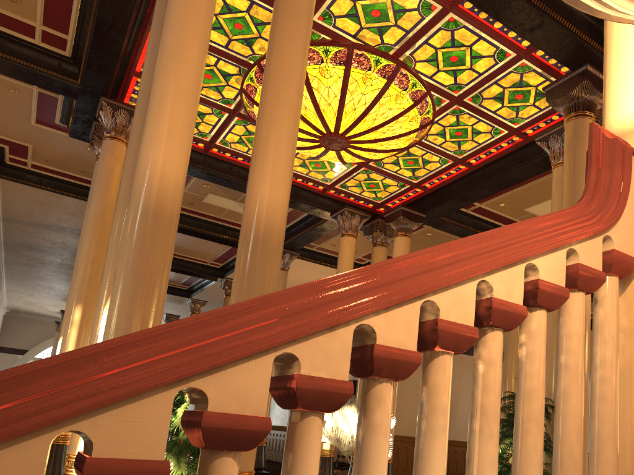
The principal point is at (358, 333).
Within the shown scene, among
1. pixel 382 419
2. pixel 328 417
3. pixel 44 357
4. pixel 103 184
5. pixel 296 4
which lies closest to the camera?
pixel 382 419

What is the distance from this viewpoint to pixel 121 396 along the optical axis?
65cm

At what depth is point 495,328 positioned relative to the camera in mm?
1062

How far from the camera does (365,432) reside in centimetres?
89

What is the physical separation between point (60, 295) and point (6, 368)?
8539 millimetres

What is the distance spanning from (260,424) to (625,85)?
55.0 inches

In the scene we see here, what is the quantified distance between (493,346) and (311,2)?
4.62 metres

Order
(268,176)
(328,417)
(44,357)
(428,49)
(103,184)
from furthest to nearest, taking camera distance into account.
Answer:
1. (44,357)
2. (328,417)
3. (103,184)
4. (428,49)
5. (268,176)

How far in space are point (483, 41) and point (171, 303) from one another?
20.4 m

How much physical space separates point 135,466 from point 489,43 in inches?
291

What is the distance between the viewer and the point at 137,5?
629cm

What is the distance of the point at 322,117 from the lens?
7.70 metres

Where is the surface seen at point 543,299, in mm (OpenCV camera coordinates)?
(384, -72, 1124)

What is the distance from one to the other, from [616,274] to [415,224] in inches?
398

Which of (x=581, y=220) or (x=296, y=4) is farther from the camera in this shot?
(x=296, y=4)

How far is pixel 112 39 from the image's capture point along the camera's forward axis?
6.83 metres

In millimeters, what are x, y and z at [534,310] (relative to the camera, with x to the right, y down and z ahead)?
(370, -48, 1142)

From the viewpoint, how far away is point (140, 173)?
3.75m

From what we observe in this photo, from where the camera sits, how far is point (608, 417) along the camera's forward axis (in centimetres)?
124

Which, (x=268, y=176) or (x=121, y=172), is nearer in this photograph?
(x=268, y=176)

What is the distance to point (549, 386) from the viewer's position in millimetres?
7269

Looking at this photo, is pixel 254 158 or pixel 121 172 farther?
pixel 121 172

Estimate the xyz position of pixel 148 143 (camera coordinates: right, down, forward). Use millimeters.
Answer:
(-1498, -1333, 3782)
